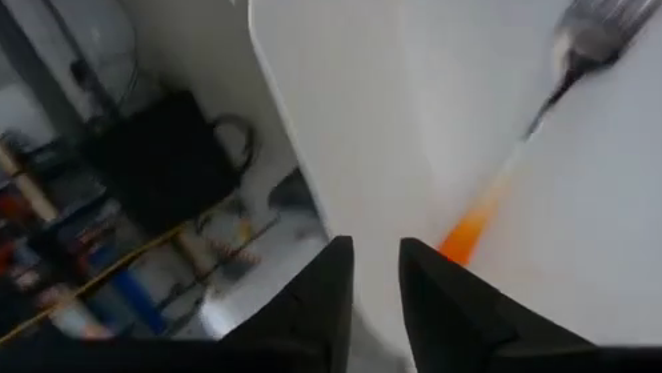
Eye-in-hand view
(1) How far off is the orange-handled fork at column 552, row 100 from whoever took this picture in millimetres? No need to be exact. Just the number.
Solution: 178
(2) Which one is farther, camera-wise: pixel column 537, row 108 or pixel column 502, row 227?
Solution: pixel column 502, row 227
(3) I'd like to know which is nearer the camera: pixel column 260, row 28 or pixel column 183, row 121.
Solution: pixel column 260, row 28
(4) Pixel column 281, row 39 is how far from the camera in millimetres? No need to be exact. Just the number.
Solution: 158
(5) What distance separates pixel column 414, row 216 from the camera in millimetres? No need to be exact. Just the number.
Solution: 241
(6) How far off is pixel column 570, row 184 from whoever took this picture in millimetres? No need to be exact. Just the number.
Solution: 195
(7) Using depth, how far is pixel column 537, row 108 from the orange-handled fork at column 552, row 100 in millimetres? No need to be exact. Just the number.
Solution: 8
